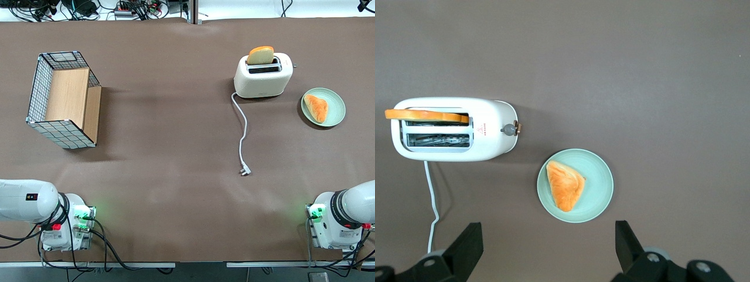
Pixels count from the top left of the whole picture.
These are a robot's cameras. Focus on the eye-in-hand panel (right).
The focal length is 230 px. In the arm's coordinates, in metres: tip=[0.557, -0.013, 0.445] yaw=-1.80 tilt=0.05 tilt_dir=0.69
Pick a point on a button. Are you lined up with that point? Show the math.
Button: at (510, 130)
Where the gripper would land: (568, 144)
Gap right in the picture: about -0.115 m
Gap up in the picture: about 0.048 m
Picture right, in the arm's axes = (cos(yaw), sin(yaw)) = (cos(-1.80), sin(-1.80)) = (-0.227, -0.974)
Picture up, in the arm's axes = (-sin(yaw), cos(yaw)) = (0.974, -0.227)
Move = gap right * picture right + gap up * picture up = -0.115 * (-0.227, -0.974) + 0.048 * (0.974, -0.227) = (0.073, 0.101) m
New position = tip + move = (0.557, -0.013) + (0.073, 0.101) = (0.630, 0.088) m
Length of the move = sqrt(0.073^2 + 0.101^2) = 0.125 m
Lined up (within 0.02 m)? 0.125 >= 0.02, so no
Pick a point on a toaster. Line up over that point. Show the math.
Toaster: at (492, 150)
Where the gripper would land: (568, 144)
Gap right in the picture: about -0.148 m
Gap up in the picture: about 0.010 m (measured parallel to the ground, though from here the point appears below the landing spot)
Picture right, in the arm's axes = (cos(yaw), sin(yaw)) = (cos(-1.80), sin(-1.80)) = (-0.227, -0.974)
Picture up, in the arm's axes = (-sin(yaw), cos(yaw)) = (0.974, -0.227)
Move = gap right * picture right + gap up * picture up = -0.148 * (-0.227, -0.974) + 0.010 * (0.974, -0.227) = (0.043, 0.142) m
New position = tip + move = (0.557, -0.013) + (0.043, 0.142) = (0.600, 0.129) m
Length of the move = sqrt(0.043^2 + 0.142^2) = 0.148 m
Already lined up (within 0.02 m)? 0.148 >= 0.02, so no
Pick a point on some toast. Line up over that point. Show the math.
Toast: at (427, 116)
Where the gripper would land: (568, 144)
Gap right in the picture: about -0.233 m
Gap up in the picture: about 0.078 m
Picture right, in the arm's axes = (cos(yaw), sin(yaw)) = (cos(-1.80), sin(-1.80)) = (-0.227, -0.974)
Picture up, in the arm's axes = (-sin(yaw), cos(yaw)) = (0.974, -0.227)
Move = gap right * picture right + gap up * picture up = -0.233 * (-0.227, -0.974) + 0.078 * (0.974, -0.227) = (0.129, 0.209) m
New position = tip + move = (0.557, -0.013) + (0.129, 0.209) = (0.686, 0.196) m
Length of the move = sqrt(0.129^2 + 0.209^2) = 0.246 m
Already lined up (within 0.02 m)? 0.246 >= 0.02, so no
